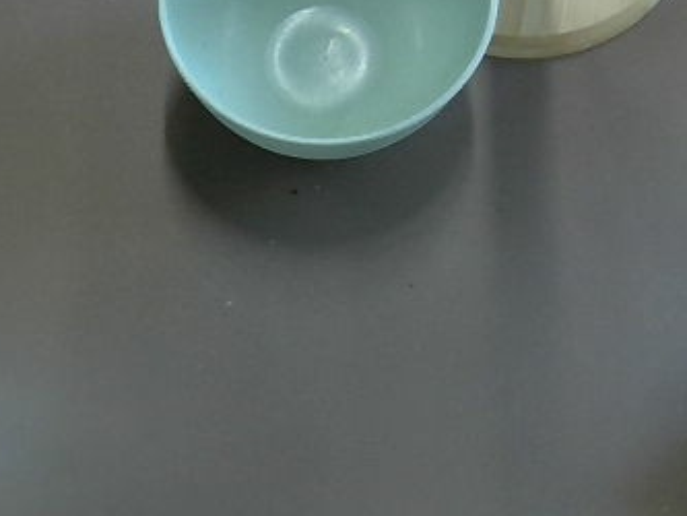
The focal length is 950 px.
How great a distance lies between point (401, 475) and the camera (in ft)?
1.27

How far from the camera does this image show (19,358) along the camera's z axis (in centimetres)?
39.6

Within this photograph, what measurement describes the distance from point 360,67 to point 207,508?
0.20 m

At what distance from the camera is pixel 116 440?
1.269ft

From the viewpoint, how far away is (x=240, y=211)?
419 millimetres

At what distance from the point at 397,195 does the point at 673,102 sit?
0.13 meters

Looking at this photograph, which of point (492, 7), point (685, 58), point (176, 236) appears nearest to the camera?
point (492, 7)

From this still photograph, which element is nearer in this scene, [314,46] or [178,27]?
[178,27]

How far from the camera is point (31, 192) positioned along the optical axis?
41.9cm

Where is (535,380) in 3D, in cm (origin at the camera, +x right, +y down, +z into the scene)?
(7.8, 5.1, 40.0)

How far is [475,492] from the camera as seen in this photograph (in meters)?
0.39

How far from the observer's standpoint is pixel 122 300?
0.41 metres

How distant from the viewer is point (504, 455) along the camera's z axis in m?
0.39

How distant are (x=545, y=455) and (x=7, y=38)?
0.30m

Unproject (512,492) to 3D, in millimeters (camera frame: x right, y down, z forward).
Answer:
(67, 94, 386)

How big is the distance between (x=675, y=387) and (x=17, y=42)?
12.91 inches

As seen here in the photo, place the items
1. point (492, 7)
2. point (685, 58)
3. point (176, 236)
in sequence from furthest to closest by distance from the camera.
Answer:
point (685, 58) > point (176, 236) > point (492, 7)

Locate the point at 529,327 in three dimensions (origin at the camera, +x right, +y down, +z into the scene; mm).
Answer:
(76, 29, 407)

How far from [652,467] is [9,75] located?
32.8 cm

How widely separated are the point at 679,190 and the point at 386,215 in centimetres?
12.4

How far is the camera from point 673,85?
44.2cm

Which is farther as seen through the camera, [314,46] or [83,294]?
[314,46]

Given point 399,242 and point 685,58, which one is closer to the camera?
point 399,242
